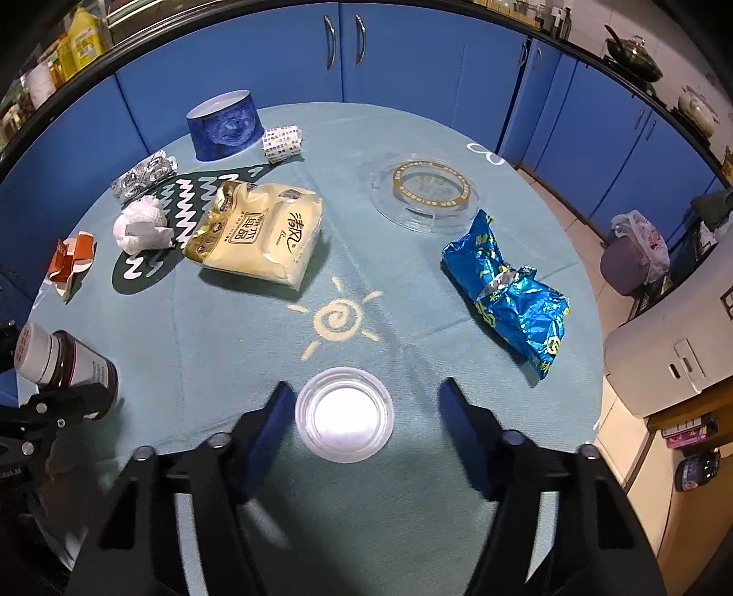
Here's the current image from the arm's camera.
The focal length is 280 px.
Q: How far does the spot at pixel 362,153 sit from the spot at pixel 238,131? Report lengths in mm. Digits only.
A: 126
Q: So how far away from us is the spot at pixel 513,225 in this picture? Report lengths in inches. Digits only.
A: 6.9
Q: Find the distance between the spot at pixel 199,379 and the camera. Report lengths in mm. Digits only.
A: 125
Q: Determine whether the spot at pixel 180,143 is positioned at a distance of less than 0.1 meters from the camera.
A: no
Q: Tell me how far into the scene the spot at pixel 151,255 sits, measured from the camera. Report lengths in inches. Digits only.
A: 6.6
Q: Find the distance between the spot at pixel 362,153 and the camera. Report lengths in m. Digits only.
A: 0.217
